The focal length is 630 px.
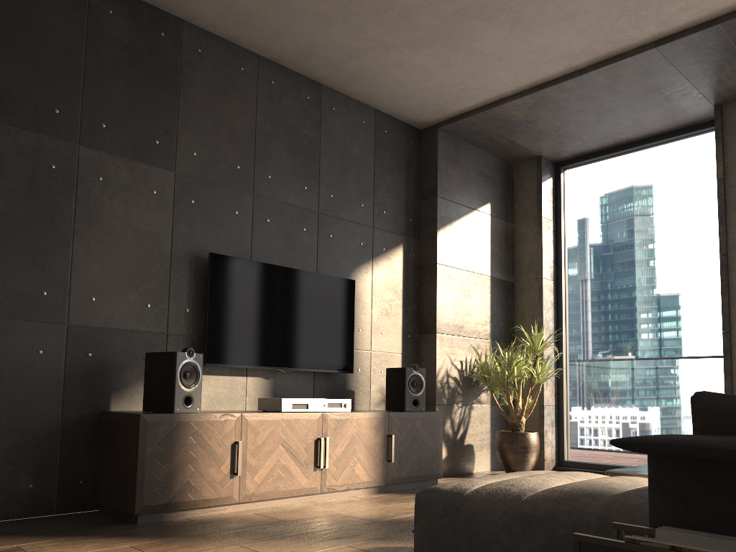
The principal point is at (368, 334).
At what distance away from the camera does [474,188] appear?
5.90 m

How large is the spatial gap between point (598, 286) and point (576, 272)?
27 centimetres

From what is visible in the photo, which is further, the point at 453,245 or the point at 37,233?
the point at 453,245

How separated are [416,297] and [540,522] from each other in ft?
12.2

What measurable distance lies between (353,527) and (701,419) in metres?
2.01

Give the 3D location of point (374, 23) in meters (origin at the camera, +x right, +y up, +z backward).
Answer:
(0.04, 2.00, -4.09)

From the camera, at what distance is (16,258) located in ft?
10.9

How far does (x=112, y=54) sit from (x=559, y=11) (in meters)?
2.73

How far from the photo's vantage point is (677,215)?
17.9 feet

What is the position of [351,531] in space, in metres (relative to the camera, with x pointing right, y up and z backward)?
(-0.08, -0.97, -3.11)

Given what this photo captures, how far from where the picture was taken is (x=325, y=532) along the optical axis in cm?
308

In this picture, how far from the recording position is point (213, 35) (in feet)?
13.9

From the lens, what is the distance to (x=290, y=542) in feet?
9.37

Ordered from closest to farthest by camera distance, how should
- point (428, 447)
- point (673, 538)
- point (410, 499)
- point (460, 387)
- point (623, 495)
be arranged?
1. point (673, 538)
2. point (623, 495)
3. point (410, 499)
4. point (428, 447)
5. point (460, 387)

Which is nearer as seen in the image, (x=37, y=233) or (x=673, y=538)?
(x=673, y=538)

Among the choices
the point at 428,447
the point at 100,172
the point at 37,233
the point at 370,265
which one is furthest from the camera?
the point at 370,265

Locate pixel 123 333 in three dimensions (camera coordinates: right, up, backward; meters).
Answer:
(-1.42, 0.00, -3.70)

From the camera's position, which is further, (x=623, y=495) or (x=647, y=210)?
(x=647, y=210)

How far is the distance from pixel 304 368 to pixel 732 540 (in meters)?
3.37

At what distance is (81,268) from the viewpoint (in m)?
3.55

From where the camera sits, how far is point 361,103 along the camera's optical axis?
519 centimetres

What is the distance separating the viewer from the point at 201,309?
160 inches

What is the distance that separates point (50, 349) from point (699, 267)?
4901 millimetres
